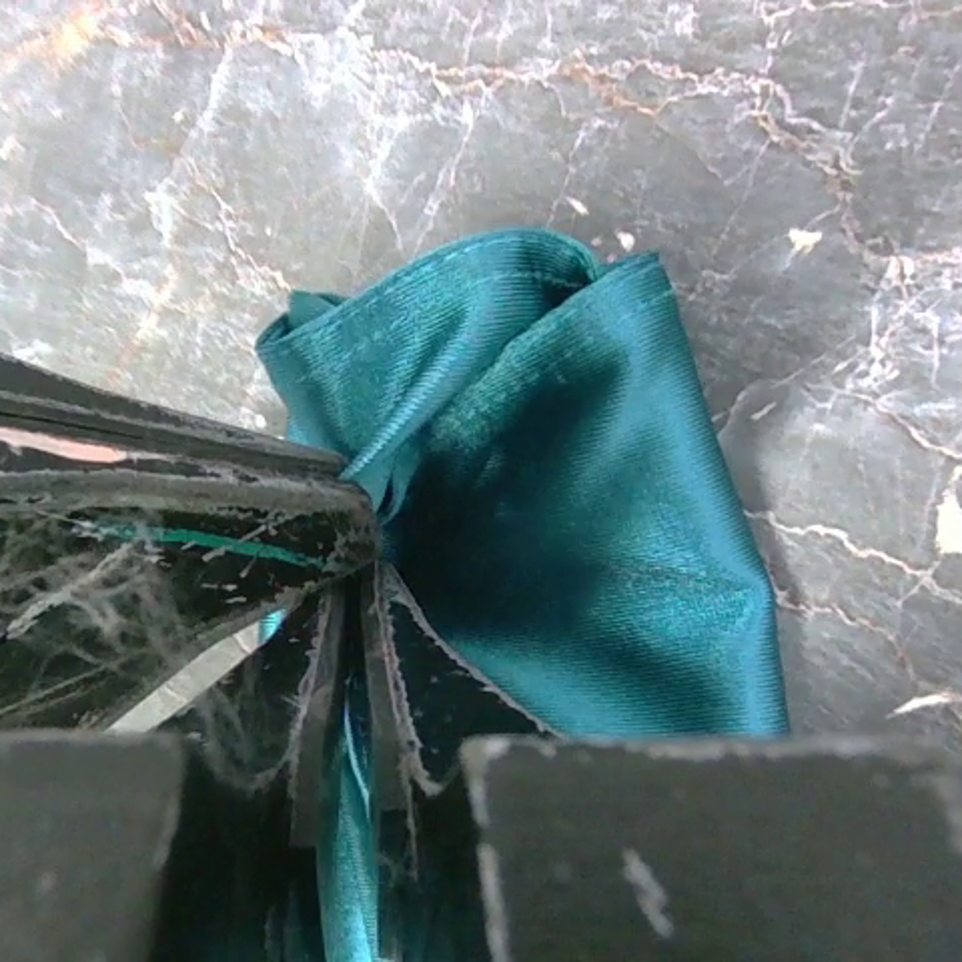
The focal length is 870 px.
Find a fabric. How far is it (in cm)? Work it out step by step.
Pixel: (494, 379)
Edge pixels: (392, 562), (719, 453)
Size in pixels = sqrt((719 - 392)**2 + (562 - 453)**2) = 345 px
True size ~ 5.2 cm
Distance = focal length * true size / size in pixels = 870 * 5.2 / 345 = 13.1 cm
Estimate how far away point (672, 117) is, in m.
0.136
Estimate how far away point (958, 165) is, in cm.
11.4
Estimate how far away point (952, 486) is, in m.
0.112
